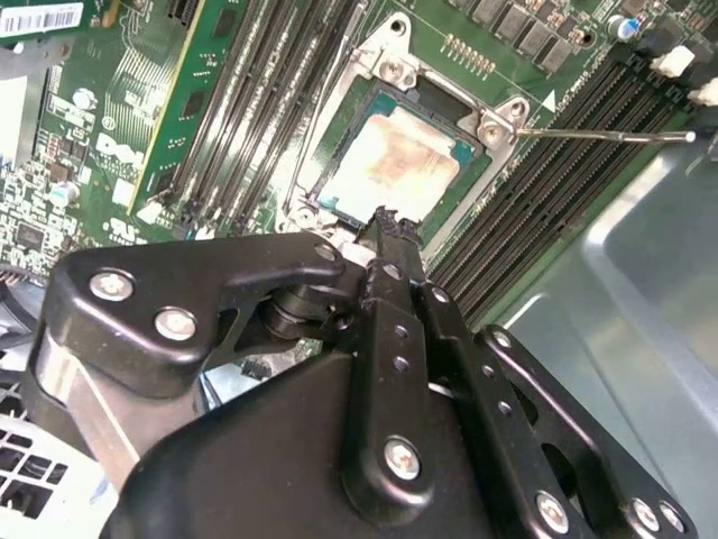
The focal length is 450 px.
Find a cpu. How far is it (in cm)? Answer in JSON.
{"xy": [393, 163], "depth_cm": 17.8}
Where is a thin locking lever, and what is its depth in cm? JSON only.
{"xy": [595, 135], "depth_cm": 16.9}
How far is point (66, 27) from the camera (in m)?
0.13
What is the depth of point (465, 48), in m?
0.16
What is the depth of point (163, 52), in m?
0.16
